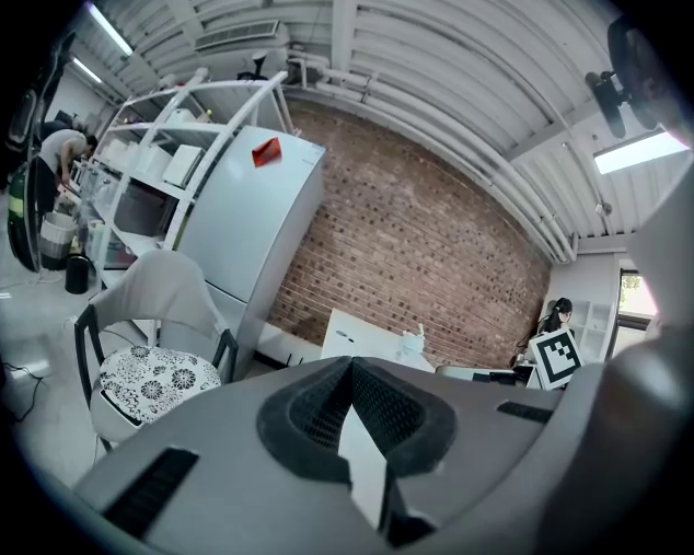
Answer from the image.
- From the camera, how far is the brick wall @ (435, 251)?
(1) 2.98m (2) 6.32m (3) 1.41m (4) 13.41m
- (3)
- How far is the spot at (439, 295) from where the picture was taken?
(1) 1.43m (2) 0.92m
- (1)
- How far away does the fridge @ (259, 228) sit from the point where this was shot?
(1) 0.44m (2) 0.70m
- (2)
